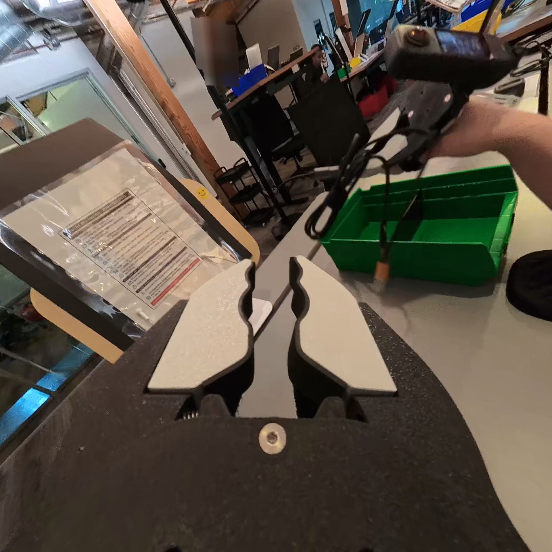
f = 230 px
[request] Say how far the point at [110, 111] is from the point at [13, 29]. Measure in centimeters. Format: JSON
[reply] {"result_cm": 110.4}
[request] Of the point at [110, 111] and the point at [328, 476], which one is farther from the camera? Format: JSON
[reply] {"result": "point at [110, 111]"}
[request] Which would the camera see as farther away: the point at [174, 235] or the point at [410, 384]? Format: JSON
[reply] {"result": "point at [174, 235]"}
